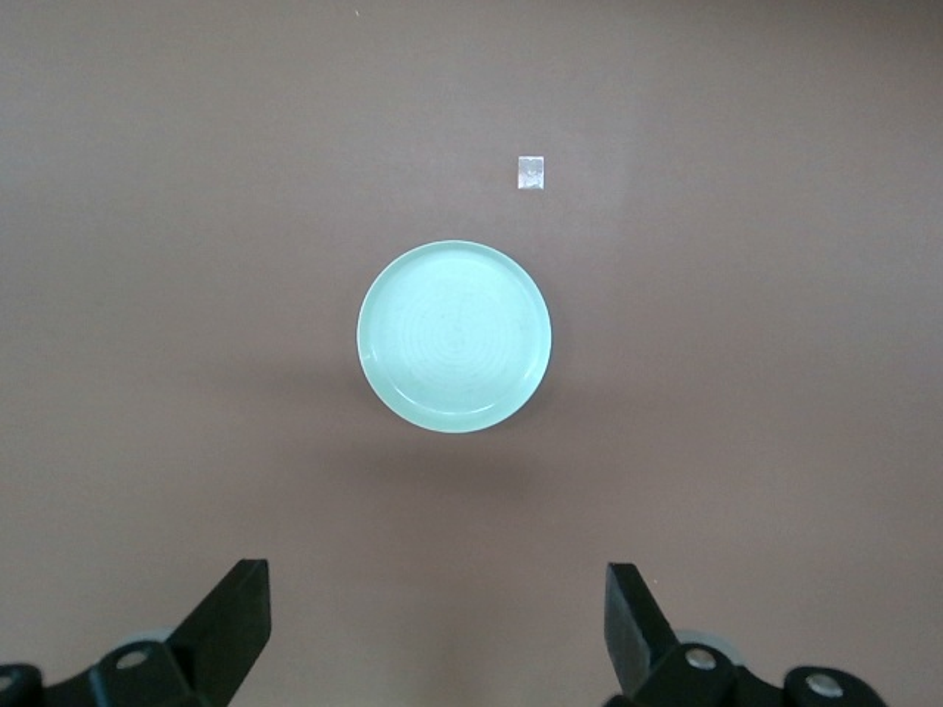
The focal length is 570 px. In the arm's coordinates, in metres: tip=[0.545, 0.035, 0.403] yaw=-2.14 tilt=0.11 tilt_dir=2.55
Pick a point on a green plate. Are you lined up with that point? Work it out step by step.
Green plate: at (454, 336)
Going straight down, the gripper lands at: (466, 342)
Gap right in the image: about -0.011 m
Gap up in the image: about 0.006 m
Image right, in the arm's axes = (cos(yaw), sin(yaw)) = (cos(-2.14), sin(-2.14)) = (-0.539, -0.842)
Image up, in the arm's axes = (-sin(yaw), cos(yaw)) = (0.842, -0.539)
Move = gap right * image right + gap up * image up = -0.011 * (-0.539, -0.842) + 0.006 * (0.842, -0.539) = (0.011, 0.006) m
New position = tip + move = (0.545, 0.035) + (0.011, 0.006) = (0.556, 0.041) m
Length of the move = sqrt(0.011^2 + 0.006^2) = 0.013 m
Lined up (within 0.02 m)? 0.013 < 0.02, so yes
